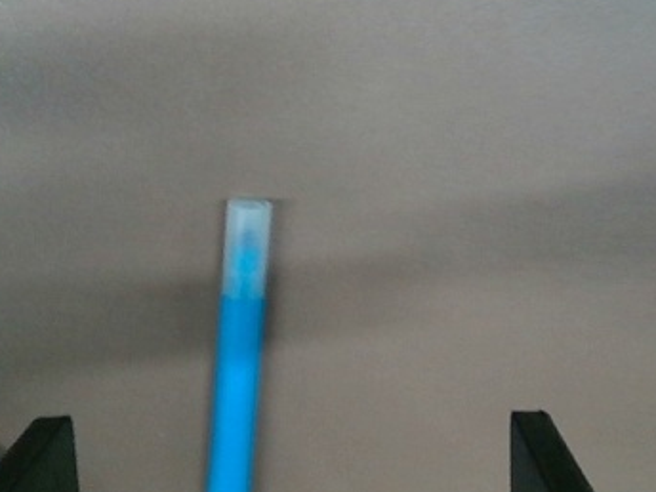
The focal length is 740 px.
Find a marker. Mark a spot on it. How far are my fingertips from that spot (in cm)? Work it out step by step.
Where the fingertips would meet: at (293, 426), depth ≈ 16.4 cm
Marker: at (239, 382), depth ≈ 27.4 cm
Forward = object depth - fingertip depth = 27.4 - 16.4 = 11.0 cm
Right of the fingertips ≈ -2.7 cm
Down from the fingertips ≈ 2.4 cm
Distance = √(forward² + right² + down²) = √(11.0² + (-2.7)² + 2.4²) = 11.6 cm
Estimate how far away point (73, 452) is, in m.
0.147
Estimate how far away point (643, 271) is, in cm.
28.0
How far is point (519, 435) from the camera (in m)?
0.138
